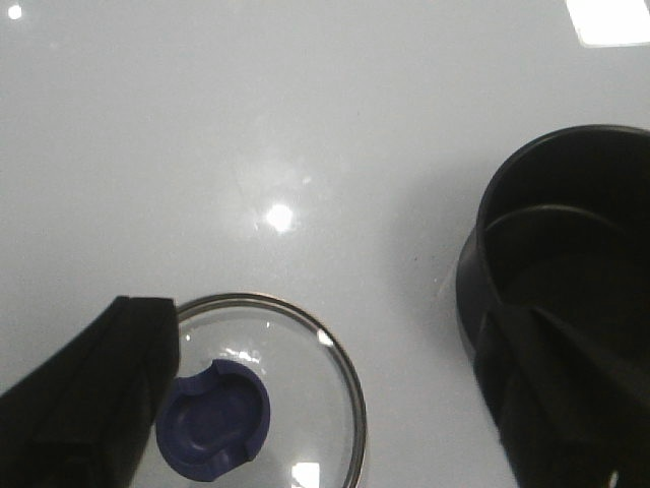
* **point x=206, y=34 depth value:** 48.4 cm
* **farther item, point x=90, y=189 vs point x=348, y=28:** Point x=348, y=28
* **estimated depth of point x=605, y=285:** 35.9 cm
* **sensor-to-point x=393, y=132 distance:** 42.9 cm
* **point x=206, y=34–point x=393, y=132 distance:** 21.0 cm
* **more distant of point x=254, y=447 / point x=453, y=98:** Point x=453, y=98
